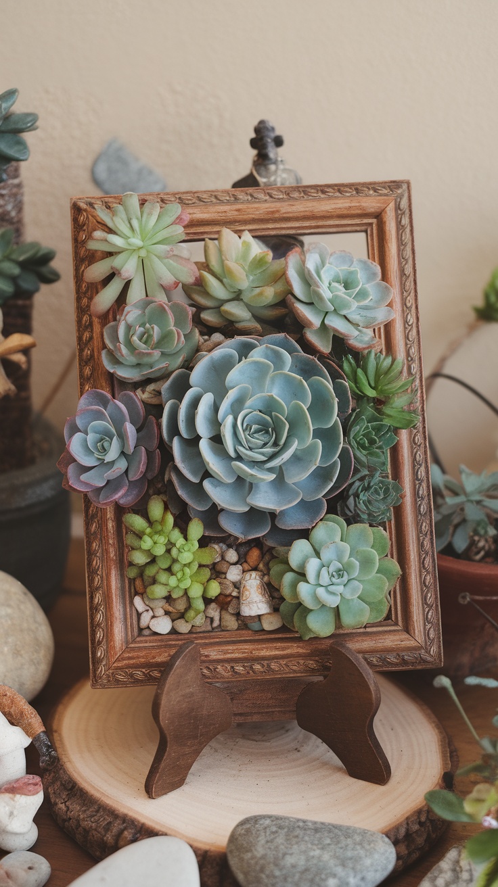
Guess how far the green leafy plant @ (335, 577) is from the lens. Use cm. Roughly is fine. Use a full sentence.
The green leafy plant @ (335, 577) sits 48 cm from the camera.
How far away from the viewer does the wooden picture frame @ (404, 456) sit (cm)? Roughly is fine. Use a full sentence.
The wooden picture frame @ (404, 456) sits 51 cm from the camera.
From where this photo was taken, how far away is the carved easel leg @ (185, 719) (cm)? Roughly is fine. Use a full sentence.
From the lens, the carved easel leg @ (185, 719) is about 47 cm away.
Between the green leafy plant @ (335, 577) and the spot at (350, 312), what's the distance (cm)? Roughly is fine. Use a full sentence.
From the green leafy plant @ (335, 577) to the spot at (350, 312) it is 13 cm.
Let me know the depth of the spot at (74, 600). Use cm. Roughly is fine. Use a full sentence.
Along the camera's viewing axis, the spot at (74, 600) is 71 cm out.
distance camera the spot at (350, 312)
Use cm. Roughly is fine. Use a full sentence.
As far as I can tell, the spot at (350, 312) is 48 cm from the camera.
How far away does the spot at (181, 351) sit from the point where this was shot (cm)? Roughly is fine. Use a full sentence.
Relative to the camera, the spot at (181, 351) sits at a depth of 48 cm.
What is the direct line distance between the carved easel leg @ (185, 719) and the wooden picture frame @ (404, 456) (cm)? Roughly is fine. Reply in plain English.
Straight-line distance, the carved easel leg @ (185, 719) to the wooden picture frame @ (404, 456): 17 cm.
